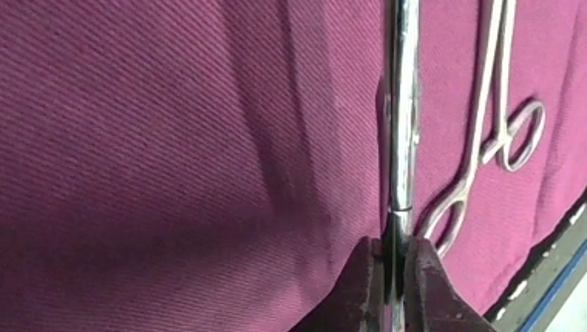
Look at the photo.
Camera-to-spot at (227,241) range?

Somewhere near 4.9 inches.

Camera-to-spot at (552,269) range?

Somewhere near 15.2 inches.

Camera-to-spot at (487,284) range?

Somewhere near 11.0 inches.

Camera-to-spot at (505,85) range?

Somewhere near 7.0 inches.

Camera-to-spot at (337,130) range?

Somewhere near 5.2 inches.

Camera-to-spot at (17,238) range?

Somewhere near 3.5 inches.

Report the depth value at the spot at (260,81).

It's roughly 4.3 inches from the lens.

